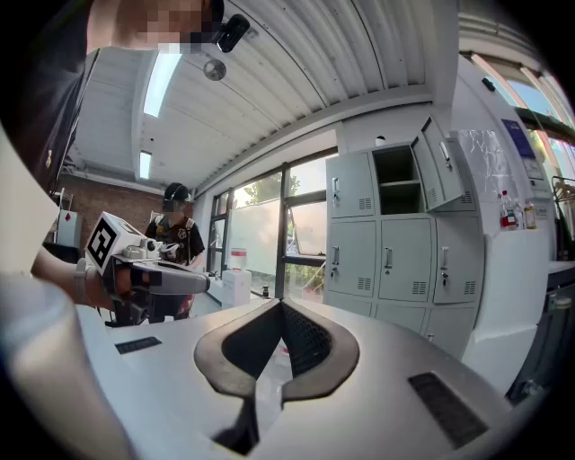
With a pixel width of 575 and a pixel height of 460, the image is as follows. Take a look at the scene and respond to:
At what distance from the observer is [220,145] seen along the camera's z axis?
2014mm

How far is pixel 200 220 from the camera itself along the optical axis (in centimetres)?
325.3

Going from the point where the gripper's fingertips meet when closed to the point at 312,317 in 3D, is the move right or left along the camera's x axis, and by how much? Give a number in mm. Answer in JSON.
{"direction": "right", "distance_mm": 24}

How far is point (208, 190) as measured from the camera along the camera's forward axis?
326.0 cm

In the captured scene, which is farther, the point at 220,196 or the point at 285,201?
the point at 220,196

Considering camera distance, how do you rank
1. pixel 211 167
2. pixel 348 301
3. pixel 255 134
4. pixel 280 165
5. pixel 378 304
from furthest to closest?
pixel 211 167 > pixel 280 165 > pixel 255 134 > pixel 348 301 > pixel 378 304

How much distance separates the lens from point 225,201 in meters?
3.184

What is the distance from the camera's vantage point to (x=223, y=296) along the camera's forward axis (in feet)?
5.331

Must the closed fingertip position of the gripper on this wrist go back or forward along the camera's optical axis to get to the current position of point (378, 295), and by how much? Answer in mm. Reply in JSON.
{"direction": "forward", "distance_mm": 506}

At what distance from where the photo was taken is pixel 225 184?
2.885 m

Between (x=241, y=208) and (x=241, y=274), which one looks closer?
(x=241, y=274)

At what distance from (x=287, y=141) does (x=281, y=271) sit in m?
1.897

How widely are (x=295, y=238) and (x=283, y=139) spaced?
1441mm

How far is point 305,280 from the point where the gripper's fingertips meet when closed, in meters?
1.784

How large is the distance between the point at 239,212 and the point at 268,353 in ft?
9.555

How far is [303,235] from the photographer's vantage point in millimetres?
1902

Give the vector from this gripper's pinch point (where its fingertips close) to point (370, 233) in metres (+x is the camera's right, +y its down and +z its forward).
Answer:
(0.480, -0.043, 0.585)

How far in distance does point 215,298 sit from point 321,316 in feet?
9.329

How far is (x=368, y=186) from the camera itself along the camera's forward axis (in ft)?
2.369

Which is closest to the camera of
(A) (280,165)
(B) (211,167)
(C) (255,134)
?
(C) (255,134)

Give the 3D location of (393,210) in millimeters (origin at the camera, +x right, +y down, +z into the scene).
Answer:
(777, -150, 835)

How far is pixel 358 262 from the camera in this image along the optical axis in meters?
0.708

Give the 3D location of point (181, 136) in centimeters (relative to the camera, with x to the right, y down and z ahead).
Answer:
(-175.6, -159.2, 165.4)

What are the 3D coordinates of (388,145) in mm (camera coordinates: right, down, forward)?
(646, -545, 653)

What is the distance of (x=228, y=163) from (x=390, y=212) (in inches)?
113.67

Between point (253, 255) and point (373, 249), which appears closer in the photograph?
point (373, 249)

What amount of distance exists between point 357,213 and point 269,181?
6.318 ft
